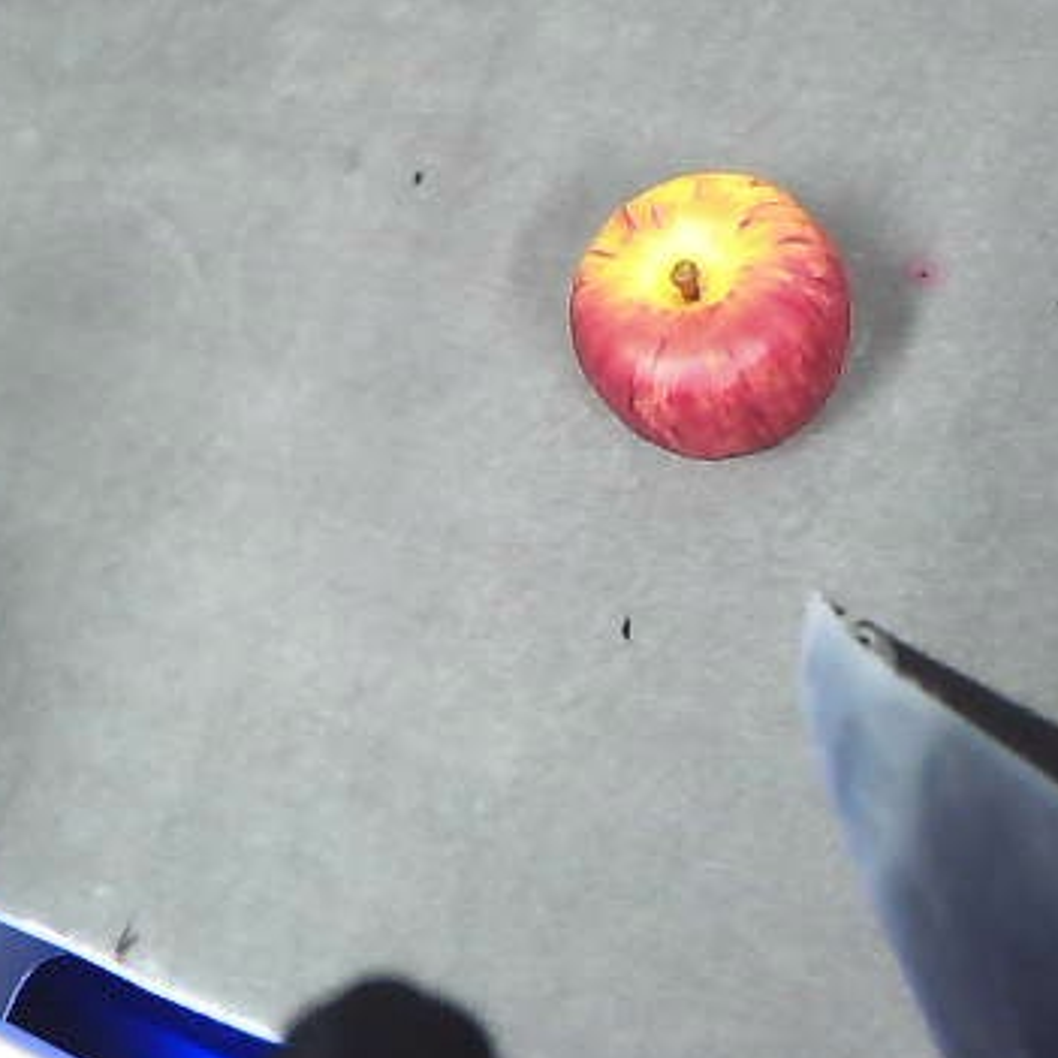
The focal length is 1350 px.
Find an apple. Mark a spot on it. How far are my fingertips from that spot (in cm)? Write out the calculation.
Where the fingertips would meet: pixel (366, 631), depth ≈ 13.4 cm
Apple: pixel (709, 314), depth ≈ 33.6 cm
Forward = object depth - fingertip depth = 33.6 - 13.4 = 20.2 cm
Right of the fingertips ≈ 8.5 cm
Down from the fingertips ≈ -3.9 cm
Total distance = √(forward² + right² + down²) = √(20.2² + 8.5² + (-3.9)²) = 22.3 cm
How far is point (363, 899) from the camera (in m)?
0.364
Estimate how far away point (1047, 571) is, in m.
0.349
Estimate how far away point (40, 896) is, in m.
0.388
